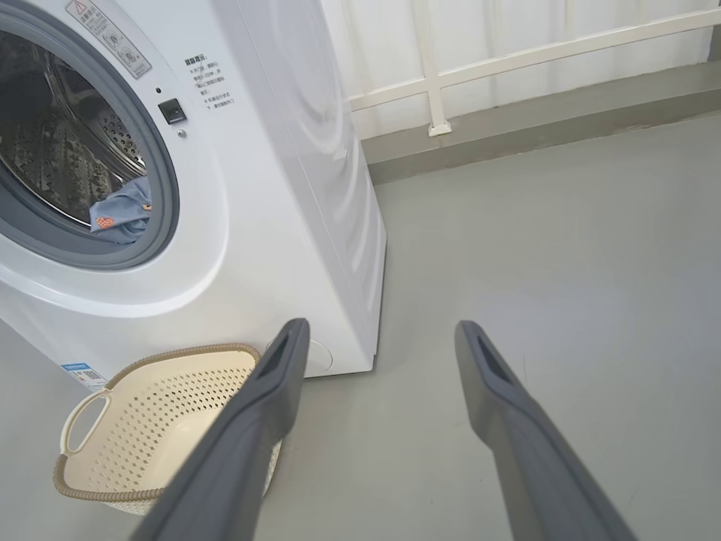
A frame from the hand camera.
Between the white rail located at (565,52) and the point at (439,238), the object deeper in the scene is the white rail located at (565,52).
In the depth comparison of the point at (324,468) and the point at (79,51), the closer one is the point at (79,51).
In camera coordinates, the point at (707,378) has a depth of 16.3 inches.
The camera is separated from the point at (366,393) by 22.3 inches.
